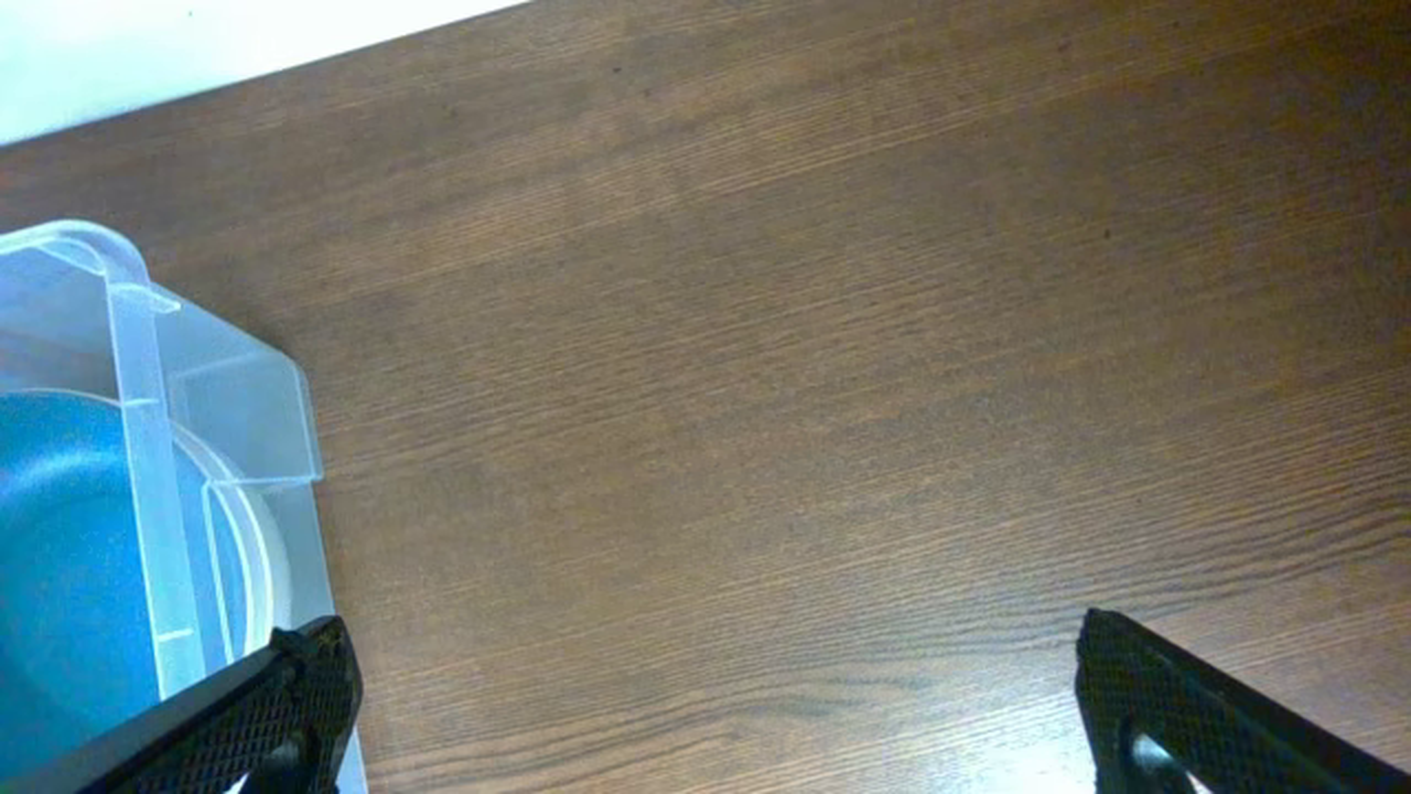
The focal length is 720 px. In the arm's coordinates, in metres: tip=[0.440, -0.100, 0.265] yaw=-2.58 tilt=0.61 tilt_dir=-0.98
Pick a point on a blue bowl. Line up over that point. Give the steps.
Blue bowl: at (76, 629)
Where the gripper would land: (713, 558)
Offset right in the picture: about -0.303 m
Offset up in the picture: about -0.035 m
Picture right, in the arm's axes = (cos(yaw), sin(yaw)) = (cos(-2.58), sin(-2.58)) = (-0.846, -0.533)
Picture up, in the arm's axes = (-sin(yaw), cos(yaw)) = (0.533, -0.846)
Move = offset right * picture right + offset up * picture up = -0.303 * (-0.846, -0.533) + (-0.035) * (0.533, -0.846) = (0.238, 0.191) m
Goal = tip + move = (0.440, -0.100) + (0.238, 0.191) = (0.678, 0.091) m
Length of the move = sqrt(0.238^2 + 0.191^2) = 0.305 m
Lined up already (within 0.02 m)? 0.305 >= 0.02, so no
